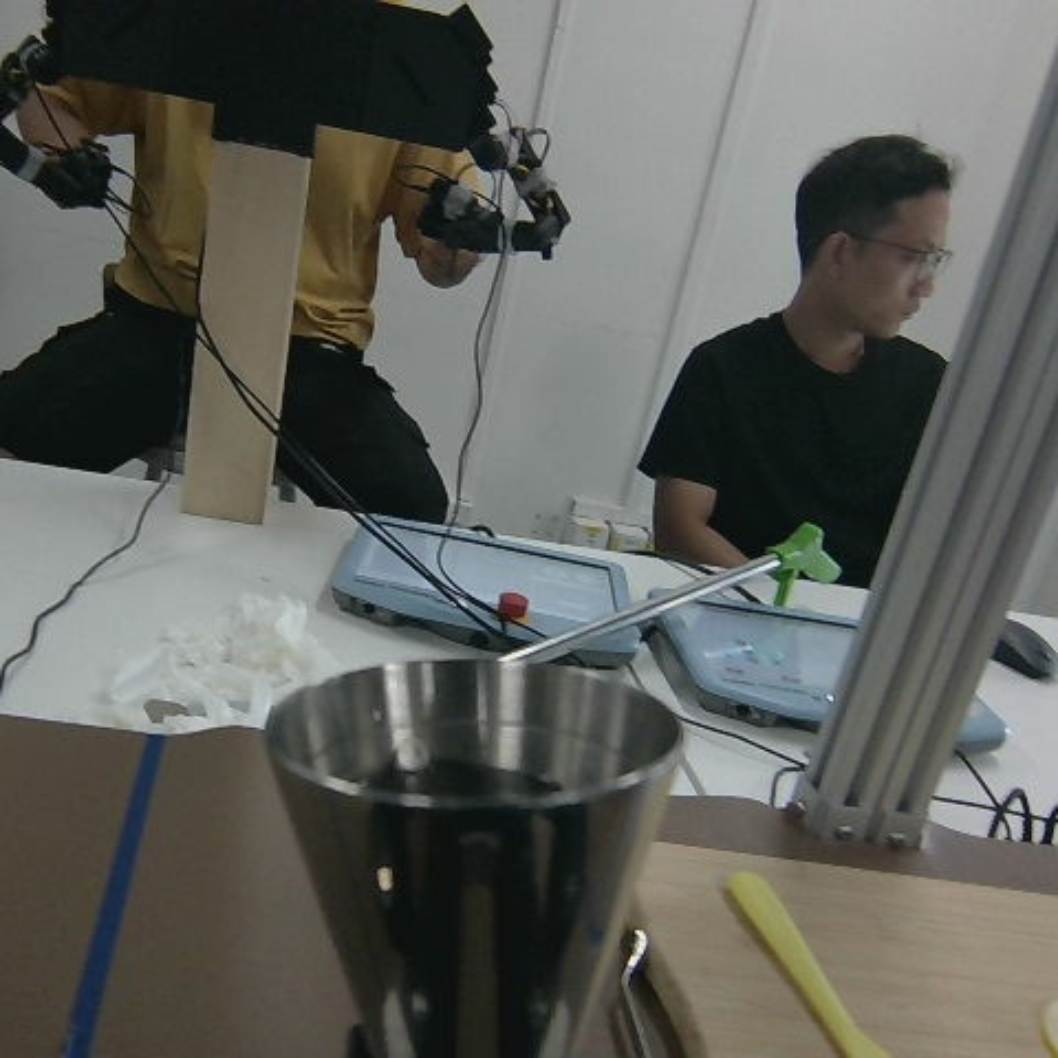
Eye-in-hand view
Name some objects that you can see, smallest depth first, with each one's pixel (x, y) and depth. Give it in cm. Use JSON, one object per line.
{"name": "metal spoon", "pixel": [629, 1026], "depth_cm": 44.2}
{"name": "yellow plastic utensil", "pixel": [752, 893], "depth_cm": 52.2}
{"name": "blue gray electronic scale", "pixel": [757, 664], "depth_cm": 96.1}
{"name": "blue gray electronic scale", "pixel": [567, 591], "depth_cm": 104.8}

